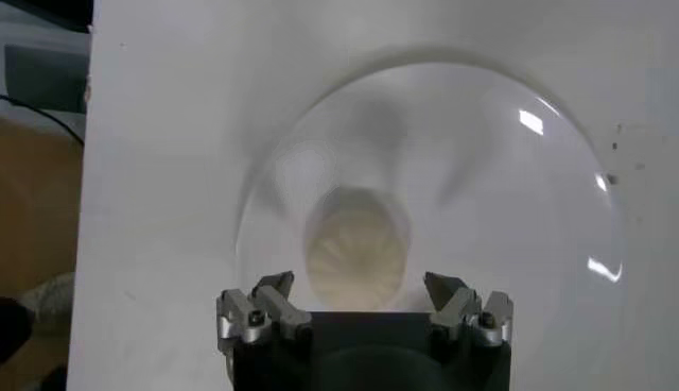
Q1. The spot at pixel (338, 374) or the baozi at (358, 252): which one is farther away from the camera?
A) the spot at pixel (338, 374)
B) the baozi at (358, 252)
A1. B

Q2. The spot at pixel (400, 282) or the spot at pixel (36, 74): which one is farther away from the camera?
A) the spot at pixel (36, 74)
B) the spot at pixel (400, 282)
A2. A

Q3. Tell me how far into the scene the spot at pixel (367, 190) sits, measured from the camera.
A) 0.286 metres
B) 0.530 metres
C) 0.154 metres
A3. A

